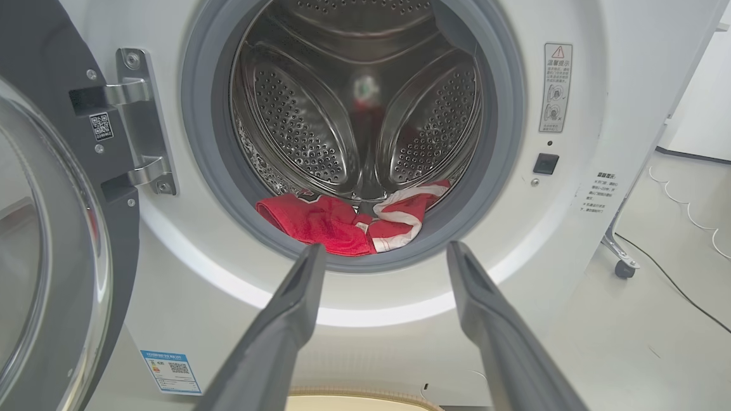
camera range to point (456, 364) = 412mm.
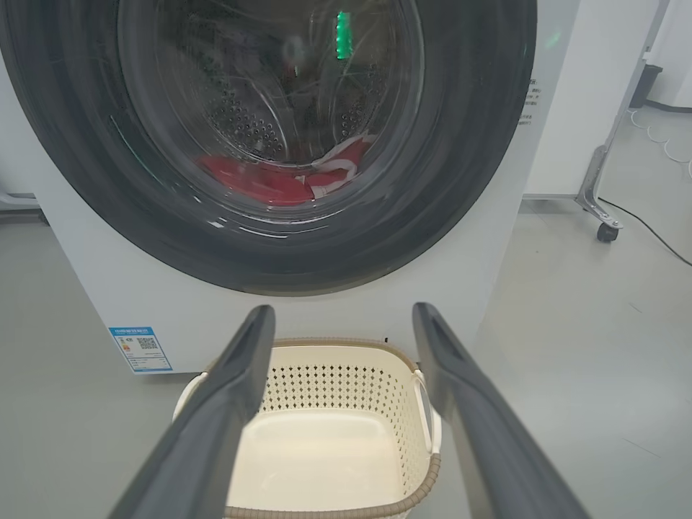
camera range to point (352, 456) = 459mm.
